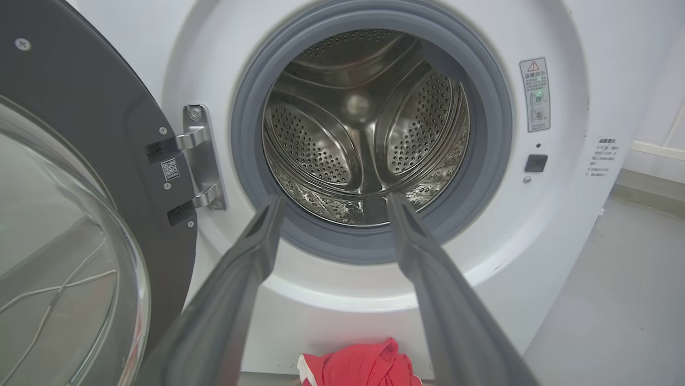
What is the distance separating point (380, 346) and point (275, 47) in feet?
1.495

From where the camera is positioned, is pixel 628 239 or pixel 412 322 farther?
pixel 628 239

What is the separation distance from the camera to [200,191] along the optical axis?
1.164ft

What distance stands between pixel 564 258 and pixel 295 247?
391 mm

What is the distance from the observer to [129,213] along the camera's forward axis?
248mm

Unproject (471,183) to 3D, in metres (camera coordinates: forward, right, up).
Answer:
(0.353, 0.177, 0.003)

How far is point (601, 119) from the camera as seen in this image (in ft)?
0.909

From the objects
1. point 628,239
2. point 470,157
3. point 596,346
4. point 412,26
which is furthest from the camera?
point 628,239

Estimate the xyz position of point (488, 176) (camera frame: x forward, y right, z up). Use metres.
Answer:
(0.334, 0.190, 0.012)

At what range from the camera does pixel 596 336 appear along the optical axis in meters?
0.605

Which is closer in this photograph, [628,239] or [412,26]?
[412,26]

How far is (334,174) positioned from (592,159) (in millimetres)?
566

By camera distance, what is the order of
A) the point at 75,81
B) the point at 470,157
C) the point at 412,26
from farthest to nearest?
the point at 470,157 → the point at 412,26 → the point at 75,81

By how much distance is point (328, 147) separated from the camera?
0.731 metres

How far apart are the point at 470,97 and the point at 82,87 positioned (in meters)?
0.387

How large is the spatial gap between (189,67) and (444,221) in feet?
1.232

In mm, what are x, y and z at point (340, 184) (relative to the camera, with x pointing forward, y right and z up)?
(783, -1, 3)

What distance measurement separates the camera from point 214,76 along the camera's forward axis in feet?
0.979

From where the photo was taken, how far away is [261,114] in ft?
1.062

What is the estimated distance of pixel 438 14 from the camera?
0.257 m

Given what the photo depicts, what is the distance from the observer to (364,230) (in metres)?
0.450

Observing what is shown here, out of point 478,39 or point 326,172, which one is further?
point 326,172

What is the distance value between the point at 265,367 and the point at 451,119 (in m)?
0.725
